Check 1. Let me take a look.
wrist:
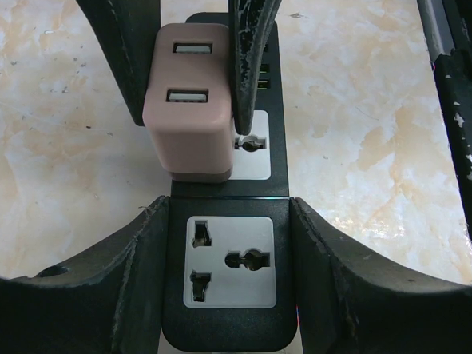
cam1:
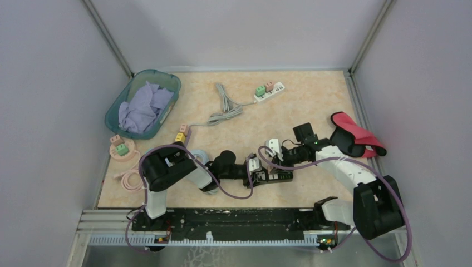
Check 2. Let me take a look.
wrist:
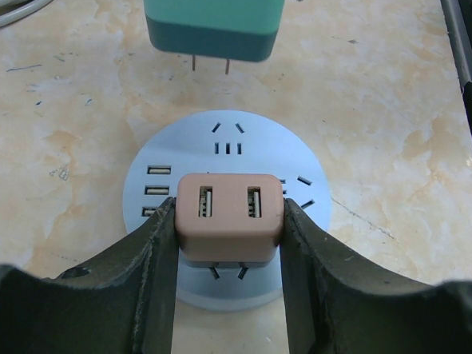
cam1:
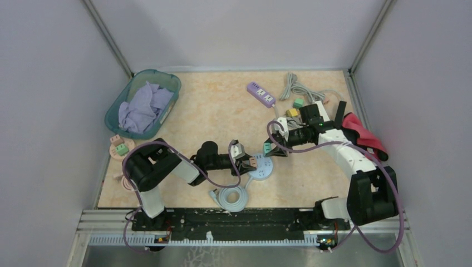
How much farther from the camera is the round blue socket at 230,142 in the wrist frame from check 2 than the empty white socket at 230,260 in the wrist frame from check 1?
62 mm
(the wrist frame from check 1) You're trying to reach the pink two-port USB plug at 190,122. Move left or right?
Left
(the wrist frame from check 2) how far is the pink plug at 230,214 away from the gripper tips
25 mm
